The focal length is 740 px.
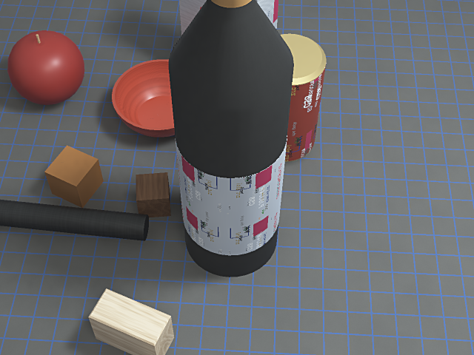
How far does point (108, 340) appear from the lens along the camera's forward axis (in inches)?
24.84

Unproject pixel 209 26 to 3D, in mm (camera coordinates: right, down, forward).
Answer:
(-17, -97, 472)

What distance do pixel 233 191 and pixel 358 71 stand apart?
1.079 feet

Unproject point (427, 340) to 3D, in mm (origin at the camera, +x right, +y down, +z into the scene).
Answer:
(166, 142, 644)

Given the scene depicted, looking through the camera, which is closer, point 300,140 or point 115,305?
point 115,305

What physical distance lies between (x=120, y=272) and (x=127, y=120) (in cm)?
15.8

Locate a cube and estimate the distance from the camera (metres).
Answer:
[153, 194], 0.696 metres

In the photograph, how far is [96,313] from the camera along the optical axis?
608 millimetres

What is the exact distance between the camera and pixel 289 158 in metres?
0.749

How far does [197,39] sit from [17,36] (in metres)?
0.454

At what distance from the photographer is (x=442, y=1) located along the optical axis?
2.974ft

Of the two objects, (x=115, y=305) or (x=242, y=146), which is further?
(x=115, y=305)

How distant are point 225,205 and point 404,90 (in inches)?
12.85

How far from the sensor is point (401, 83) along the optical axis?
82.4cm

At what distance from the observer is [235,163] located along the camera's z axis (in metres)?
0.539

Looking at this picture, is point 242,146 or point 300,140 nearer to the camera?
point 242,146

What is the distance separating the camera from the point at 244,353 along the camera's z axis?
63.6 centimetres

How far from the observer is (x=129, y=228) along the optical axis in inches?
26.90
